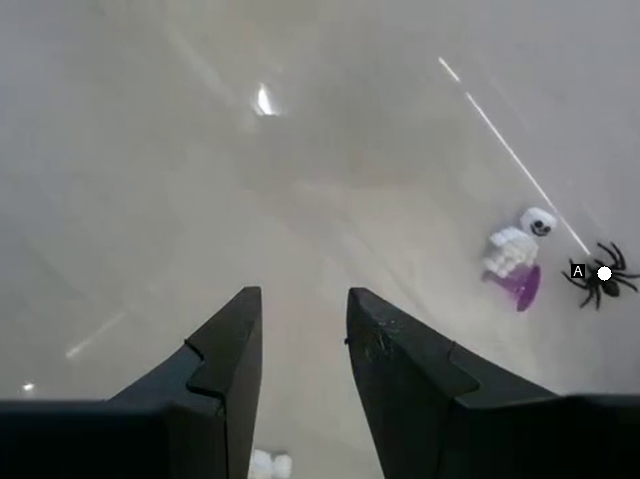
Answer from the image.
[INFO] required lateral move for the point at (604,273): Right.
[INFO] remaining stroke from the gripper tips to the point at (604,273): 8.6 cm.
